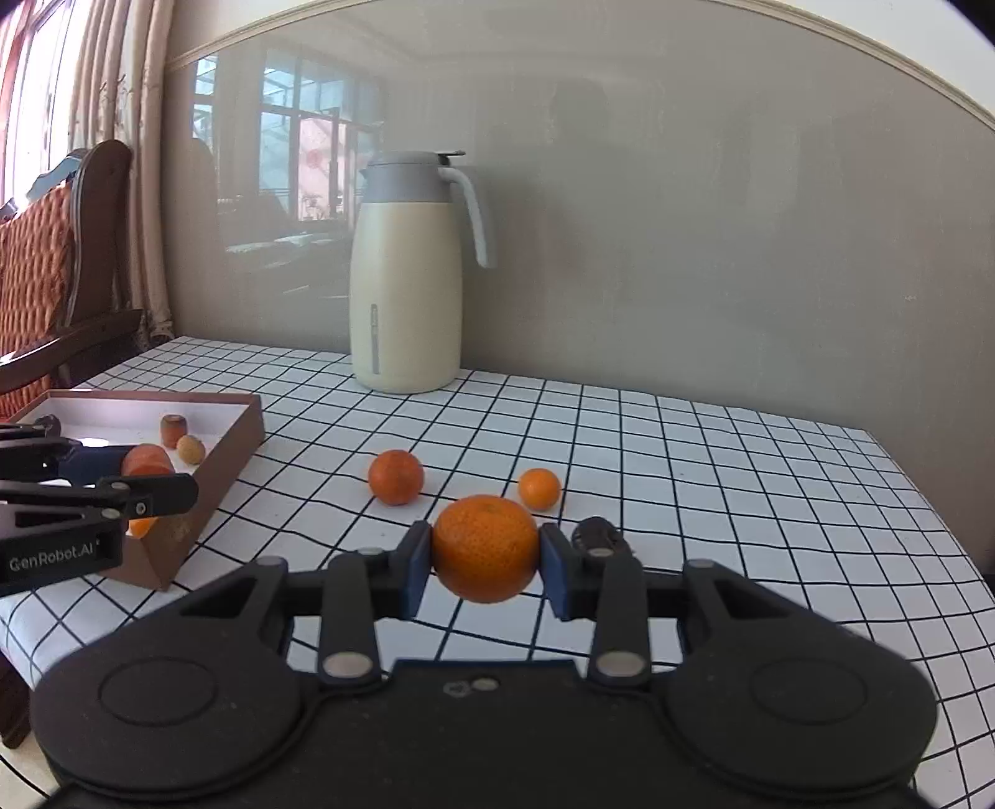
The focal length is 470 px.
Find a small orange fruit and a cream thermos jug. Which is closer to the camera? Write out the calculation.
Small orange fruit: pixel (395, 476), depth ≈ 32.4 cm
Cream thermos jug: pixel (405, 276), depth ≈ 46.1 cm
Compare the depths: 32.4 < 46.1
Closer: small orange fruit
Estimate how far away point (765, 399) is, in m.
0.533
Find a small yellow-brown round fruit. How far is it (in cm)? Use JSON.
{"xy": [191, 450], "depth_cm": 34.6}
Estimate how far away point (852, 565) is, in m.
0.268
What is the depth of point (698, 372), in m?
0.547
